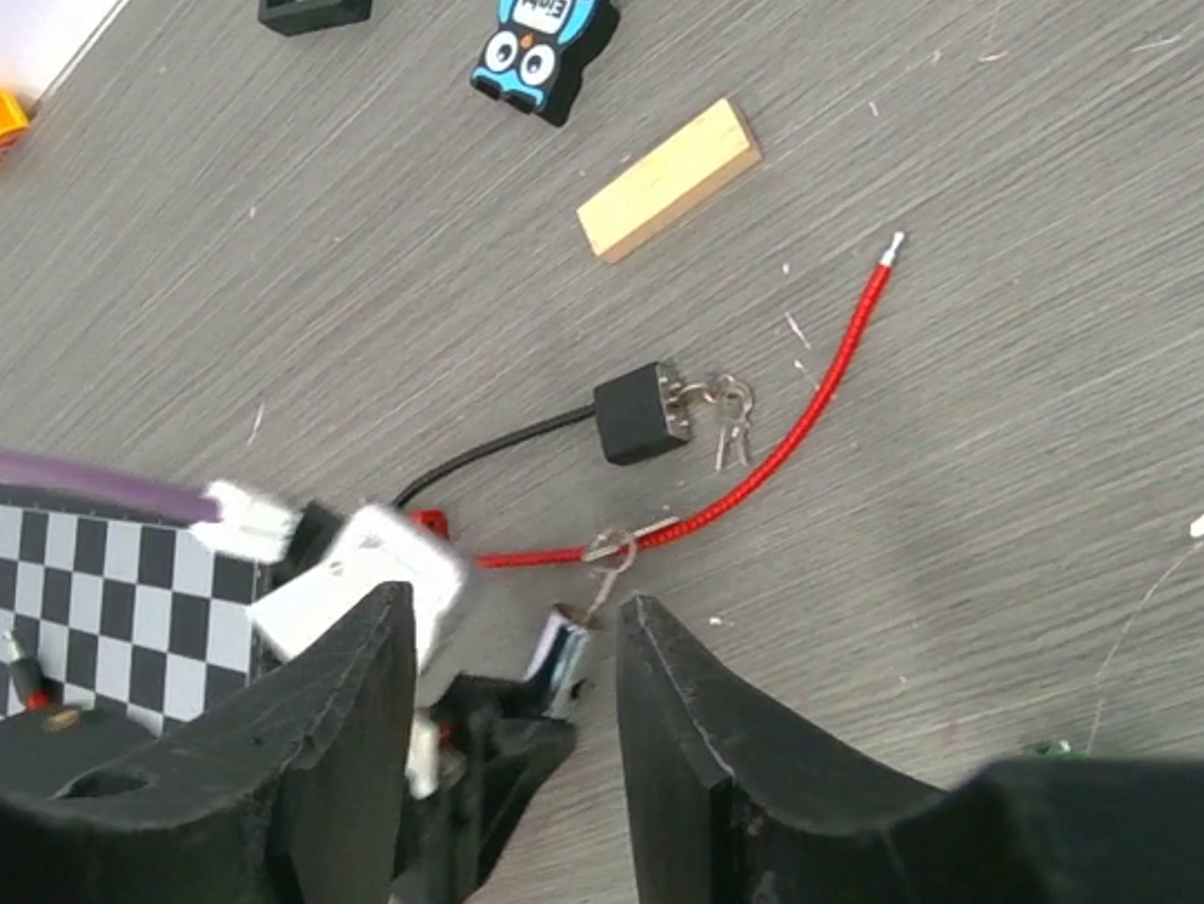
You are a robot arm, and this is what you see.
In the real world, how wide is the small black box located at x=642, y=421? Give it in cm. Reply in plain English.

Edge to edge, the small black box located at x=642, y=421 spans 3.4cm.

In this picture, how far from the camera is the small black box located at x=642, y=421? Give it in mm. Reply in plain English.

The small black box located at x=642, y=421 is at a depth of 377mm.

